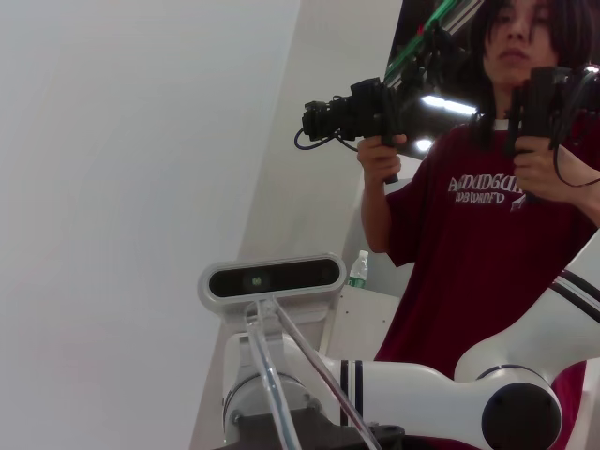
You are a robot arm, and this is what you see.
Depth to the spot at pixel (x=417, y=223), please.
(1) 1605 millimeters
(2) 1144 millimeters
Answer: (2)
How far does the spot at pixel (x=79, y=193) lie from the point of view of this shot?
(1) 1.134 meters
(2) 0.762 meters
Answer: (2)
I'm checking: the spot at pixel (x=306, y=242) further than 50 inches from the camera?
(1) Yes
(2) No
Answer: (1)
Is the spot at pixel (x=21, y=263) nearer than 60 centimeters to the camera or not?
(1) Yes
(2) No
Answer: (2)
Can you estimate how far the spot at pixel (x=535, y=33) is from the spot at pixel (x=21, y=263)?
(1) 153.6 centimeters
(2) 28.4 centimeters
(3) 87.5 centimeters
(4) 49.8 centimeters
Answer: (3)
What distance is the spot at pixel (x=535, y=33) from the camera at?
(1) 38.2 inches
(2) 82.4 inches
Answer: (1)
